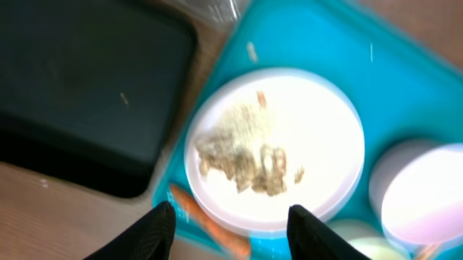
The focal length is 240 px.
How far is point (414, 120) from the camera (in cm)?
25.6
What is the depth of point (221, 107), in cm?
23.7
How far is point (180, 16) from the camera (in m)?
0.213
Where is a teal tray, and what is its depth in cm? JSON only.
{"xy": [319, 36], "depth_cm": 22.4}
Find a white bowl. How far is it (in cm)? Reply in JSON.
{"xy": [249, 212], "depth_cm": 28.5}
